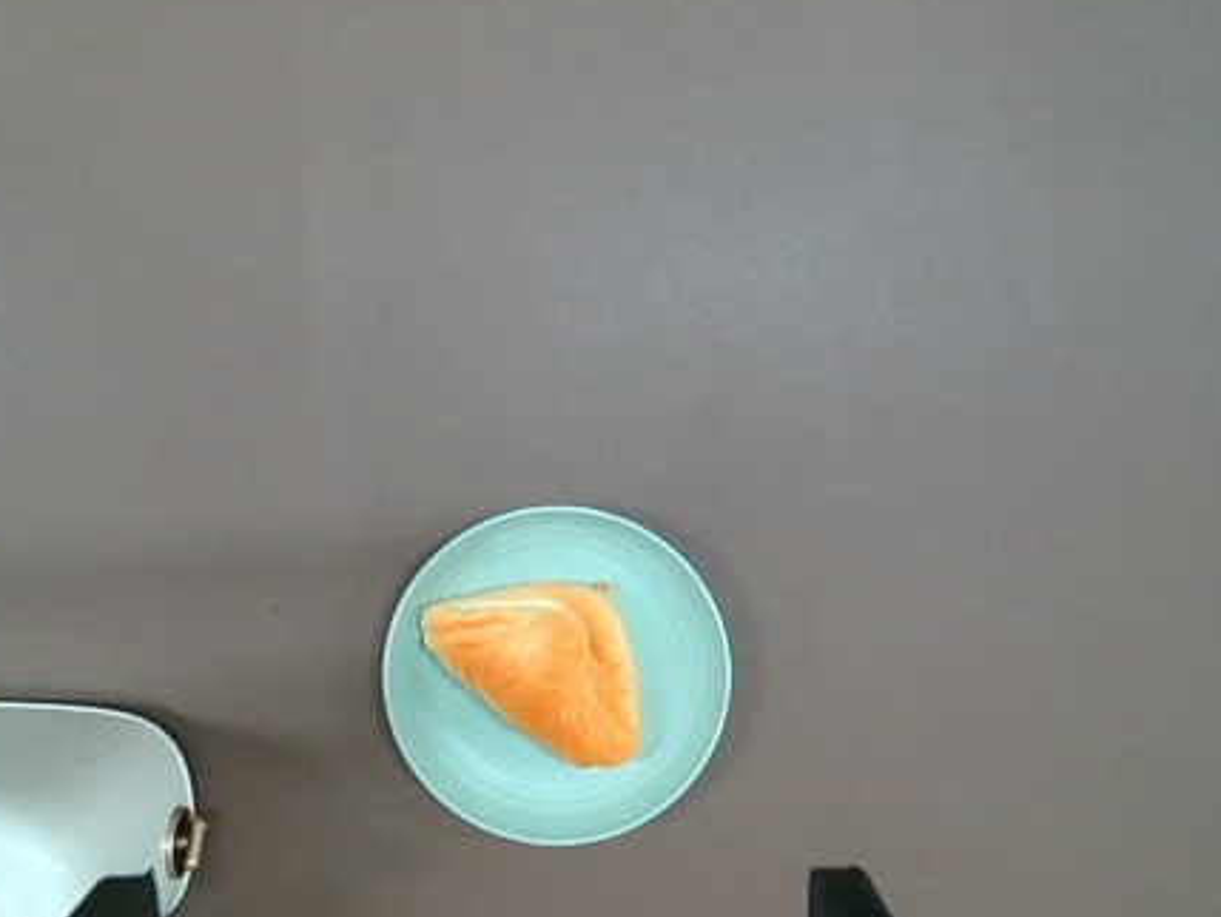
How much is the width of the green plate (millimetres)? Answer: 201 mm
How far back from the lens is the green plate (millimetres)? Answer: 651 mm
what depth is the toaster at
In millimetres, please. Answer: 523 mm
